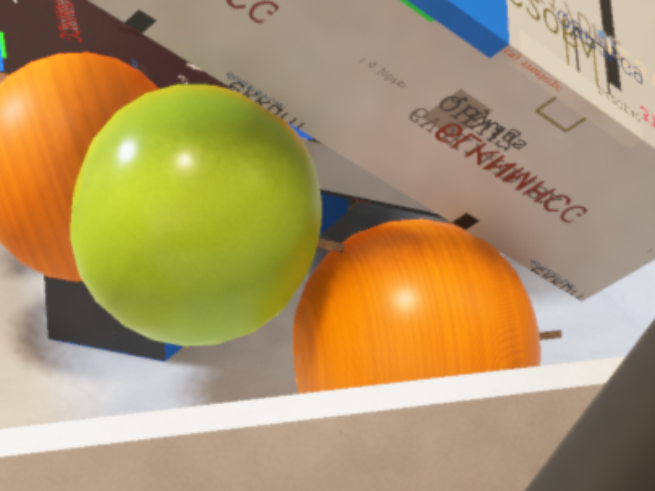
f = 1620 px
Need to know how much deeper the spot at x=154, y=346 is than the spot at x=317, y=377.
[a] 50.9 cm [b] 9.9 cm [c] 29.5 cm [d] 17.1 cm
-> b
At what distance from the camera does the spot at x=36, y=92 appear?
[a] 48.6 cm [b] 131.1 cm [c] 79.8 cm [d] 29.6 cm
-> a
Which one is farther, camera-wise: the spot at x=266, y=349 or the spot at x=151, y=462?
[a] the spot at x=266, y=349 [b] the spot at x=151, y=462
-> a
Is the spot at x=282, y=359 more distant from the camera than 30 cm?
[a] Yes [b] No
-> a
